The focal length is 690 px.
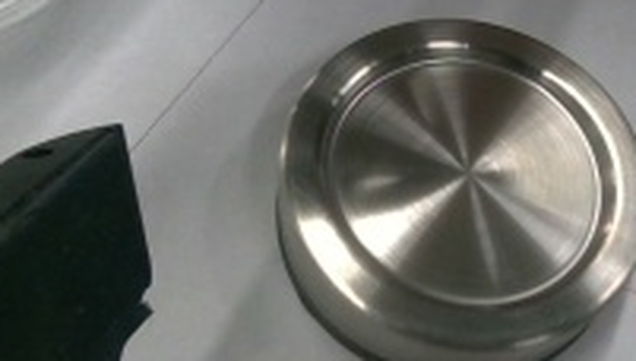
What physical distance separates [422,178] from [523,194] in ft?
0.064

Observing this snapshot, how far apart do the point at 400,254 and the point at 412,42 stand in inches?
1.85

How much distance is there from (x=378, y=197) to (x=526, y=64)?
45mm

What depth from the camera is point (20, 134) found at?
0.497ft

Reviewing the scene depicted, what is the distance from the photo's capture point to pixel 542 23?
0.556 feet

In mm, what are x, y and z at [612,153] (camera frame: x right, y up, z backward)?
(59, 6, -130)

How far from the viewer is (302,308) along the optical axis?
0.440 feet

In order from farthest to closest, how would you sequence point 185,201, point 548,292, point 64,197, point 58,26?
1. point 58,26
2. point 185,201
3. point 548,292
4. point 64,197

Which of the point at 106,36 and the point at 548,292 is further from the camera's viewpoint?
the point at 106,36

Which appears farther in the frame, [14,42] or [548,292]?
[14,42]

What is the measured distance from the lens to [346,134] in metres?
0.130

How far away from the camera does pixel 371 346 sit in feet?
0.404

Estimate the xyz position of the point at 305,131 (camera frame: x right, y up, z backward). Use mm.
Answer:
(-2, 9, -130)

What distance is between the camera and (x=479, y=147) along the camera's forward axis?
0.130 m

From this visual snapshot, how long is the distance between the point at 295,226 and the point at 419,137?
30 mm

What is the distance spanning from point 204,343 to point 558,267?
66mm

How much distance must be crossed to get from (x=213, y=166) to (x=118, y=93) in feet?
0.088

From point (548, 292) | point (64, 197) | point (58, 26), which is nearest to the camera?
point (64, 197)

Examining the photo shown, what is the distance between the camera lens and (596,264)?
0.119 m

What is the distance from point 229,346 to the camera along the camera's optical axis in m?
0.130

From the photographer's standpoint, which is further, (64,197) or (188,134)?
(188,134)

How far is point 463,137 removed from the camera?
131mm

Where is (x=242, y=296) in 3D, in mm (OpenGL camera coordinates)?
(-14, -22, -135)
